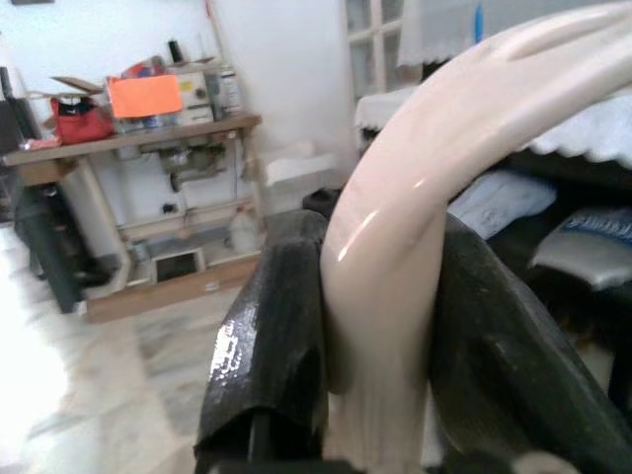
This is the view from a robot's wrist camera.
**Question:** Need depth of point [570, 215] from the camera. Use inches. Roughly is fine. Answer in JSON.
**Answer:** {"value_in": 36}

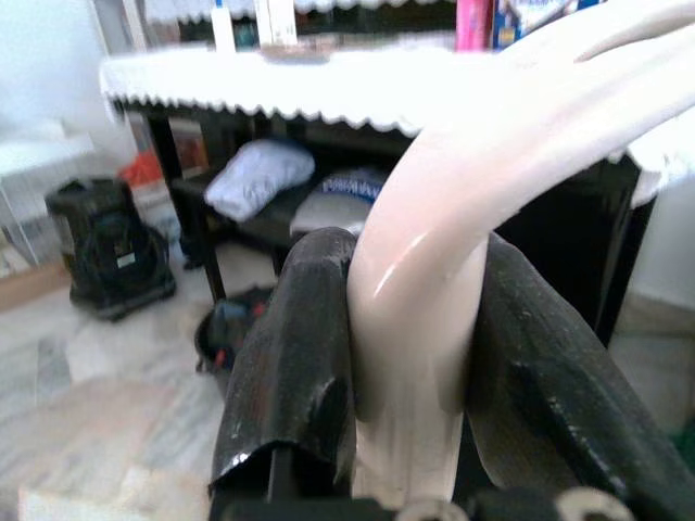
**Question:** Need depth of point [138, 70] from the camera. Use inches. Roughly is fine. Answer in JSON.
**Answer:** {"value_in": 47}

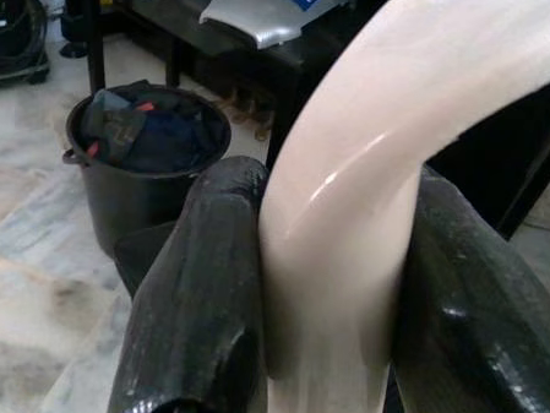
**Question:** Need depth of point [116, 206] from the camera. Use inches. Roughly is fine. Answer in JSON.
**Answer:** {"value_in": 34}

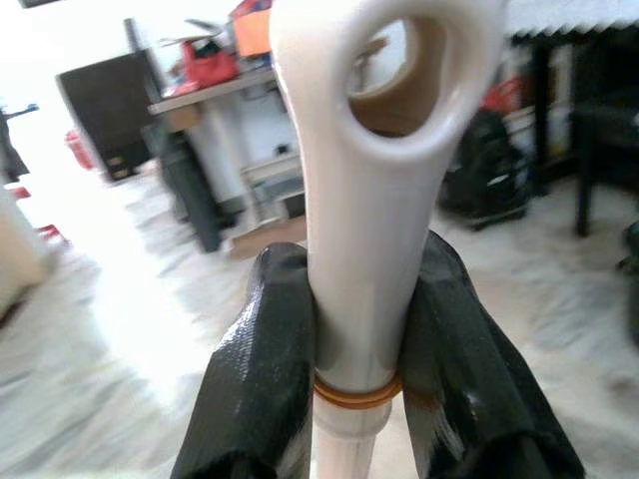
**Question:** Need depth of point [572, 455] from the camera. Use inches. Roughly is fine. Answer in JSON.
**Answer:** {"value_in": 2}

